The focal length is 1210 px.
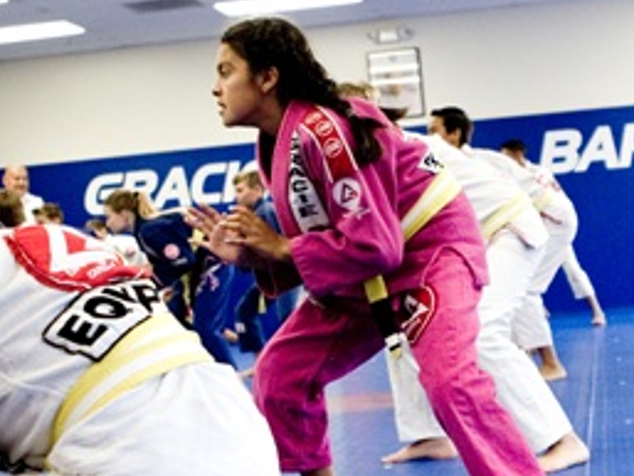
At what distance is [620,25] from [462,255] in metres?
12.3

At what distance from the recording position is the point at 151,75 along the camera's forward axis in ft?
51.3

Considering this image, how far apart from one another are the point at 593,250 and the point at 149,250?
780cm

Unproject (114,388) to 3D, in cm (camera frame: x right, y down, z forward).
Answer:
(-27, 21, 171)

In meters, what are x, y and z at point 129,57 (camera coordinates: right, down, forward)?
(-2.33, -2.26, 15.70)

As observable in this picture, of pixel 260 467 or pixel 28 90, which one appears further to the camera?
pixel 28 90

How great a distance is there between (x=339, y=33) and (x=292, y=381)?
12.2 m

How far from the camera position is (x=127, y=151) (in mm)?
15724

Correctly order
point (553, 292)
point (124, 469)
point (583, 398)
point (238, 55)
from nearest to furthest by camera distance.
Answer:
1. point (124, 469)
2. point (238, 55)
3. point (583, 398)
4. point (553, 292)

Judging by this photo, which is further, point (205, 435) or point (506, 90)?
point (506, 90)

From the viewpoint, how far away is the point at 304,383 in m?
3.38

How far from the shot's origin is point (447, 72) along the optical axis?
15.0 meters

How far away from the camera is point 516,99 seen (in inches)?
588

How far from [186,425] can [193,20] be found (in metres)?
12.9

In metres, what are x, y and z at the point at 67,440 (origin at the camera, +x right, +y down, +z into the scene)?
(-0.33, 0.27, 1.69)

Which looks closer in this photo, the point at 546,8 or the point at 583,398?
the point at 583,398

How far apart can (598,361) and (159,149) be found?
8787mm

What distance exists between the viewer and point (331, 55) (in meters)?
15.2

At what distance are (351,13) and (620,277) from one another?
14.8ft

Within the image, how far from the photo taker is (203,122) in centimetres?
1552

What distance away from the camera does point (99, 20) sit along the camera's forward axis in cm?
1384

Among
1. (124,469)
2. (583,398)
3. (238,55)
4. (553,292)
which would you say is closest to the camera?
(124,469)

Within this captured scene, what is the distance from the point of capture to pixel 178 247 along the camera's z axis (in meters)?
8.06
